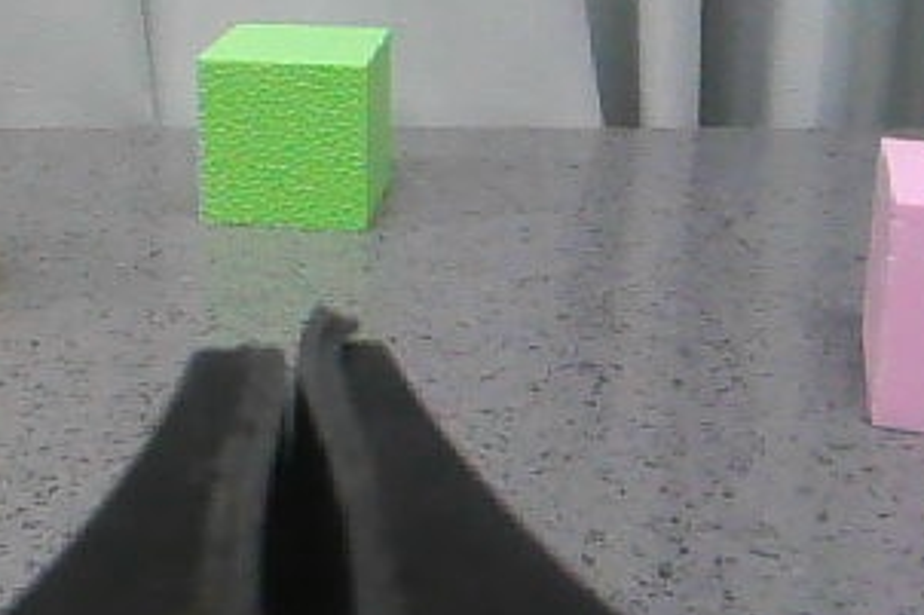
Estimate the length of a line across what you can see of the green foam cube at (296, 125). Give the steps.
Physical size ≈ 7.5 cm
Edge pixels: (296, 26), (296, 224)
Apparent size = 224 − 26 = 198 px
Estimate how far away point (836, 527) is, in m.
0.33
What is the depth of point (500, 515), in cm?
9.2
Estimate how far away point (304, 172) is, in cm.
52.2
